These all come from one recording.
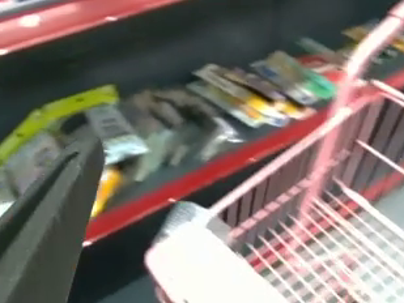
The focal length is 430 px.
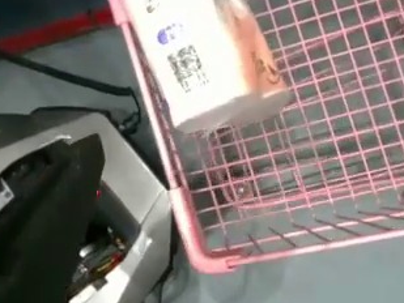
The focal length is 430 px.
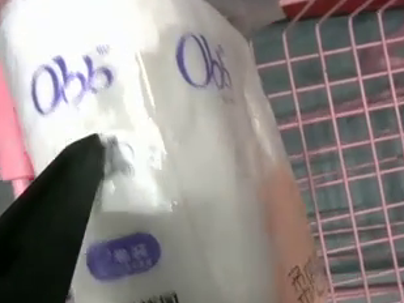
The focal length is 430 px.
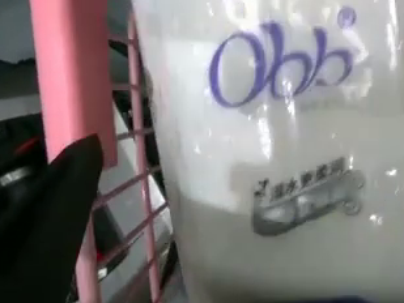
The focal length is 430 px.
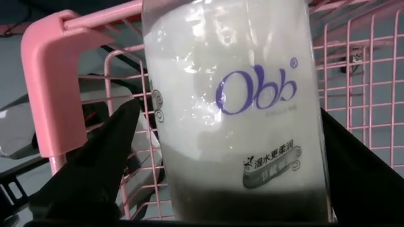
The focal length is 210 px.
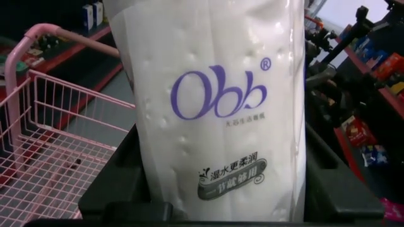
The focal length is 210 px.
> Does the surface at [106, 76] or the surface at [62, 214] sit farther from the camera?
surface at [106, 76]
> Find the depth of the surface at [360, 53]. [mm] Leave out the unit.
1888
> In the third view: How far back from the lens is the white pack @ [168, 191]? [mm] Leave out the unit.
131
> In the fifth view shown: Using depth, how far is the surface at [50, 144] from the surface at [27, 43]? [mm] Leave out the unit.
61
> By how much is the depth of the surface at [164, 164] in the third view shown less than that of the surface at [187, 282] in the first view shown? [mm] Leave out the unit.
337
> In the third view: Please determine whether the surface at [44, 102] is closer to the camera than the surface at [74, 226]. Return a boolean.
False
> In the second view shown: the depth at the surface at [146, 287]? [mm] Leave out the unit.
859
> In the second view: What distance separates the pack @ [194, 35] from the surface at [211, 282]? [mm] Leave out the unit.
817
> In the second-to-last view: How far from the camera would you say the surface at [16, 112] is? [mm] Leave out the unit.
686
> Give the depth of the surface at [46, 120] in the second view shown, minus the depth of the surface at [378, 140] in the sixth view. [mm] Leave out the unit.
-582
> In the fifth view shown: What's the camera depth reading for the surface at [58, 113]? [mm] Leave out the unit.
127
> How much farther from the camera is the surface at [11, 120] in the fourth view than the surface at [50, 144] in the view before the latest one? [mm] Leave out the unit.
573
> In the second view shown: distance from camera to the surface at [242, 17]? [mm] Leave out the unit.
387
